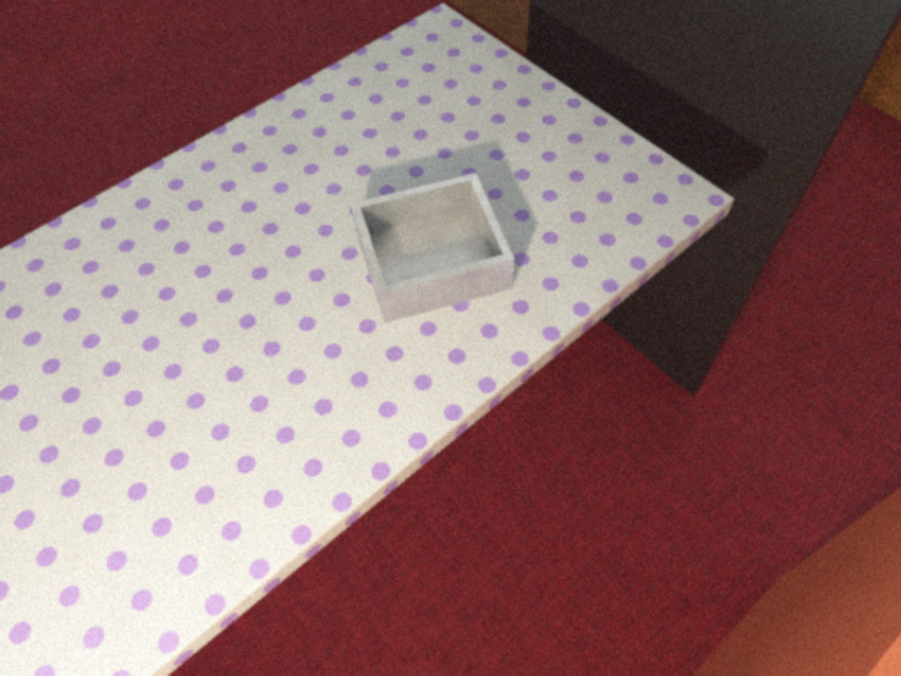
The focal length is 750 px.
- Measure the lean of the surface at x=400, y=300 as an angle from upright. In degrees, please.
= 0
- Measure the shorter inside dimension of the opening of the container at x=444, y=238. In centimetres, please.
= 11
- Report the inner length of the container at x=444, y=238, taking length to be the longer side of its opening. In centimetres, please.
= 12
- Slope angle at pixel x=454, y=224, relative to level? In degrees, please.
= 0
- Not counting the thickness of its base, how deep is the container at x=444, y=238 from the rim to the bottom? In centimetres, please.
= 4
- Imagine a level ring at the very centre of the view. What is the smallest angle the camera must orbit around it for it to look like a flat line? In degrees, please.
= 58
